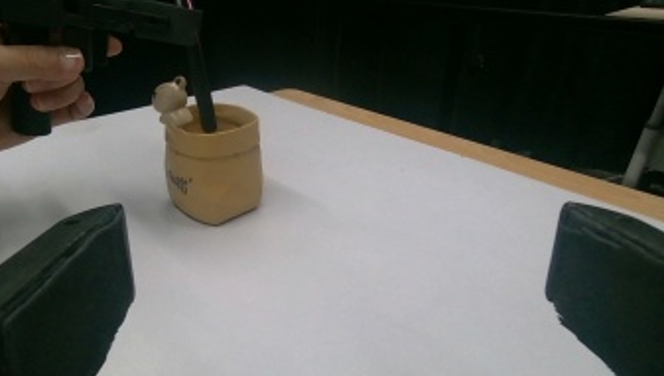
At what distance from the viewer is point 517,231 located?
13.65 inches

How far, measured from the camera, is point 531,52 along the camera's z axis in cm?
183.9

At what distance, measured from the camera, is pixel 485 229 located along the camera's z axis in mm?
347

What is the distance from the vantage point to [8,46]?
0.25 metres

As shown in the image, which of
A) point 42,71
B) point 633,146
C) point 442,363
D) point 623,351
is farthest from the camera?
point 633,146

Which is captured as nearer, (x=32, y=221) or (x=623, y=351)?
(x=623, y=351)

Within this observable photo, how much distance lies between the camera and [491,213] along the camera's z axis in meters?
0.37

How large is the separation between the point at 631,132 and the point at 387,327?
6.761 feet

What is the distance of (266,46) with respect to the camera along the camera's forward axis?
4.541 feet

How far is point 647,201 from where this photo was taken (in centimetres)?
44.1

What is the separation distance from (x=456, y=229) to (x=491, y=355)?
0.408ft

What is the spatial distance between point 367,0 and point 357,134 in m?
1.07

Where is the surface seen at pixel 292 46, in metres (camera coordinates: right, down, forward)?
(-0.138, -0.487, 1.465)

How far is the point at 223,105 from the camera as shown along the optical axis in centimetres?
36.1

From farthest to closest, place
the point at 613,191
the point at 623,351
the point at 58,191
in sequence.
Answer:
the point at 613,191 > the point at 58,191 > the point at 623,351

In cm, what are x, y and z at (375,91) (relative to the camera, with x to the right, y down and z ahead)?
(15.9, -36.2, 162.4)

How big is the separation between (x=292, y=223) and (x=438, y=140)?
300 mm

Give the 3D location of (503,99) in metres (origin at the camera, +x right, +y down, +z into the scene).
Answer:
(0.746, -0.389, 1.938)

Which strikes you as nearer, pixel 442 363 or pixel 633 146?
pixel 442 363

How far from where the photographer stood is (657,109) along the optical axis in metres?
1.39

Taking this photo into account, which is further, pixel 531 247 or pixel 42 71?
pixel 531 247

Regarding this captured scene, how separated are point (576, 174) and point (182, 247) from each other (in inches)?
16.63

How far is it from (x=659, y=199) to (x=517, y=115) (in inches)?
63.74
